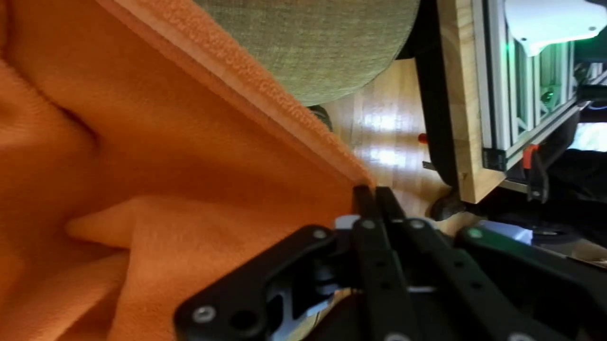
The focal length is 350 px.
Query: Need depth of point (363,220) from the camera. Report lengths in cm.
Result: Roughly 13.0cm.
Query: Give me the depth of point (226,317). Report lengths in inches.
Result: Roughly 3.3in from the viewpoint.
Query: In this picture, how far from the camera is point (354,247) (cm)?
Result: 11.2cm or so.
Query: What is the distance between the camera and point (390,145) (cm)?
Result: It's 153.9cm away.
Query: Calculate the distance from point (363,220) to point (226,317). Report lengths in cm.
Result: Best guess: 6.4cm.
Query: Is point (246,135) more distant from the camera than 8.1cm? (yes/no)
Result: Yes
